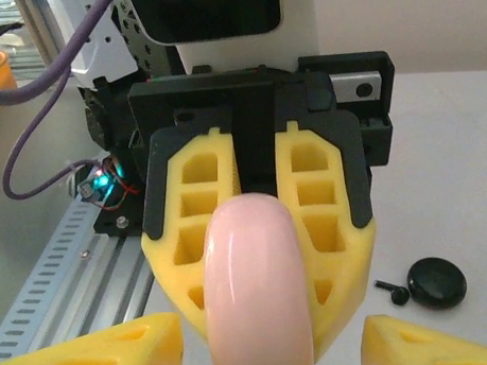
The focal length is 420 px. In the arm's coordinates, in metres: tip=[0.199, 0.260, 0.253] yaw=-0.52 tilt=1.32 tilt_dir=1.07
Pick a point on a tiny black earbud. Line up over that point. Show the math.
Tiny black earbud: pixel (394, 290)
Going straight down, the gripper lands at: (272, 333)
Offset right in the picture ≈ 0.094 m
Offset up in the picture ≈ 0.167 m
Picture right, in the arm's axes = (cos(yaw), sin(yaw)) = (cos(-0.52), sin(-0.52)) = (0.868, -0.497)
Picture up, in the arm's axes = (-sin(yaw), cos(yaw)) = (0.497, 0.868)
Move = offset right × picture right + offset up × picture up = 0.094 × (0.868, -0.497) + 0.167 × (0.497, 0.868) = (0.165, 0.098) m
Goal = tip + move = (0.199, 0.260) + (0.165, 0.098) = (0.364, 0.358) m
Length of the move = √(0.165² + 0.098²) = 0.192 m
Already lined up (within 0.02 m)? 0.192 ≥ 0.02, so no
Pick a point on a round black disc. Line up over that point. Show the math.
Round black disc: pixel (437, 282)
Going straight down, the gripper lands at: (272, 333)
Offset right in the picture ≈ 0.129 m
Offset up in the picture ≈ 0.165 m
Picture right, in the arm's axes = (cos(yaw), sin(yaw)) = (cos(-0.52), sin(-0.52)) = (0.868, -0.497)
Picture up, in the arm's axes = (-sin(yaw), cos(yaw)) = (0.497, 0.868)
Move = offset right × picture right + offset up × picture up = 0.129 × (0.868, -0.497) + 0.165 × (0.497, 0.868) = (0.194, 0.079) m
Goal = tip + move = (0.199, 0.260) + (0.194, 0.079) = (0.393, 0.339) m
Length of the move = √(0.194² + 0.079²) = 0.209 m
Already lined up (within 0.02 m)? 0.209 ≥ 0.02, so no
